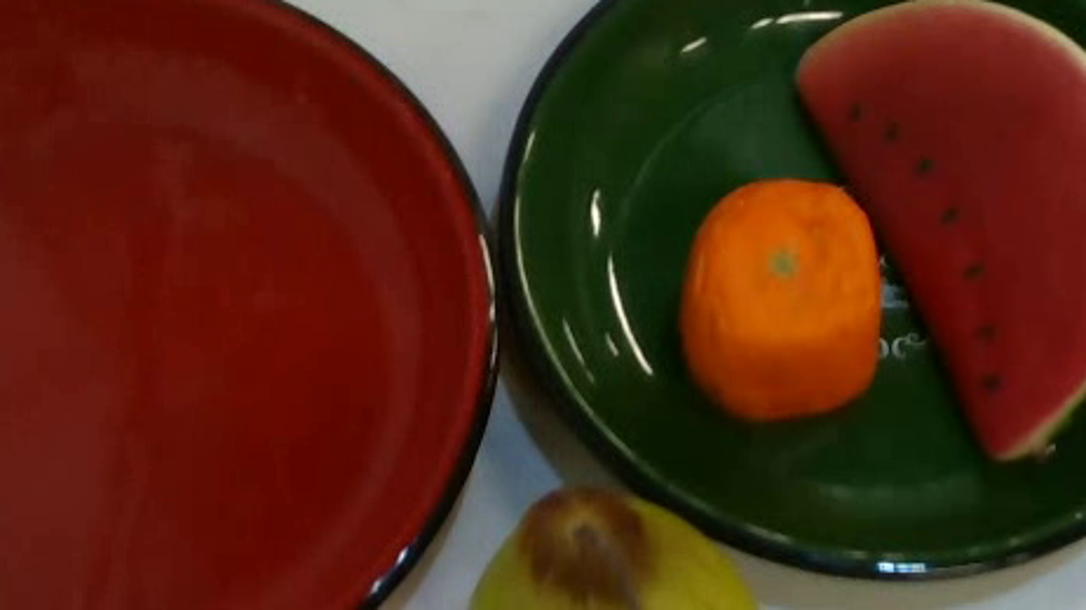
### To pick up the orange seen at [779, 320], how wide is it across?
~5.5 cm.

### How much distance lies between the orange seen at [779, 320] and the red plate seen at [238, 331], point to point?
~16.4 cm.

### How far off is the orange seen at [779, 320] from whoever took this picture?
~38.8 cm.

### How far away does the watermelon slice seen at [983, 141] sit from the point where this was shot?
~42.6 cm.

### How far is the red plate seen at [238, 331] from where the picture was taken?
~42.4 cm.

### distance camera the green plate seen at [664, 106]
~45.9 cm.

